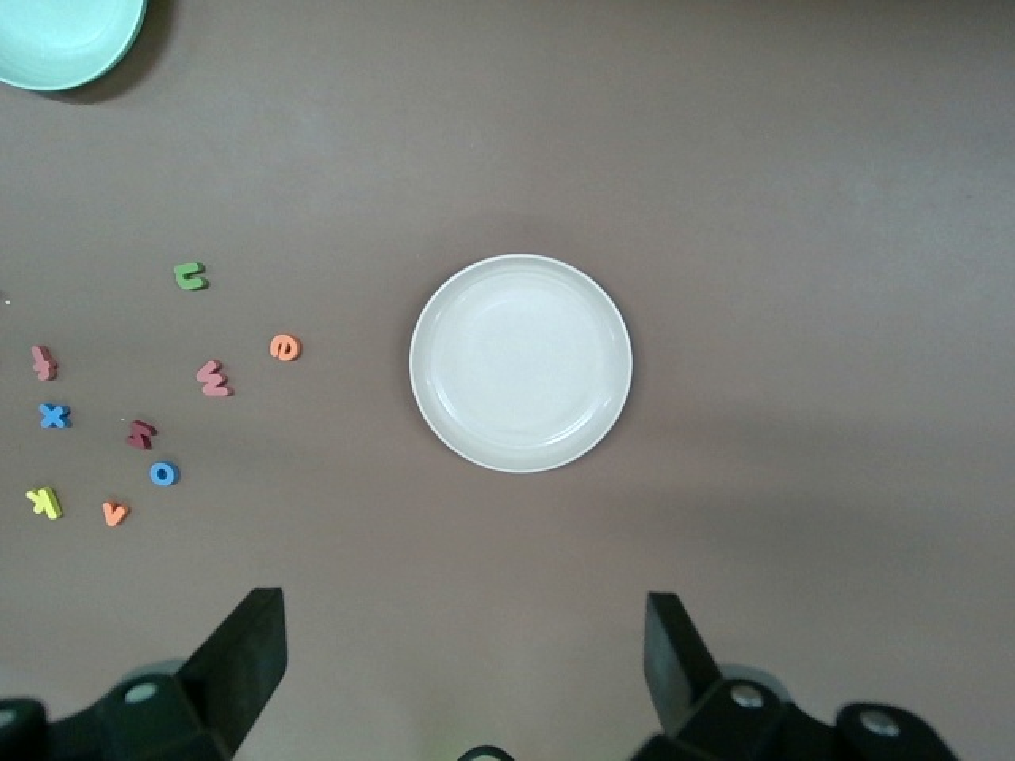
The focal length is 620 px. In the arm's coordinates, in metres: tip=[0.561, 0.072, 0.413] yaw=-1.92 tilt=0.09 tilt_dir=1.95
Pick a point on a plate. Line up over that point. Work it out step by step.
Plate: at (519, 352)
Going straight down, the gripper lands at: (525, 369)
Error right in the image ≈ -0.005 m
Error up in the image ≈ 0.016 m
Image right, in the arm's axes = (cos(yaw), sin(yaw)) = (cos(-1.92), sin(-1.92)) = (-0.342, -0.940)
Image up, in the arm's axes = (-sin(yaw), cos(yaw)) = (0.940, -0.342)
Move = error right × image right + error up × image up = -0.005 × (-0.342, -0.940) + 0.016 × (0.940, -0.342) = (0.017, -0.001) m
Target = tip + move = (0.561, 0.072) + (0.017, -0.001) = (0.578, 0.071) m
Length of the move = √(0.017² + (-0.001)²) = 0.017 m
Lined up to begin with (within 0.02 m)? 0.017 < 0.02, so yes
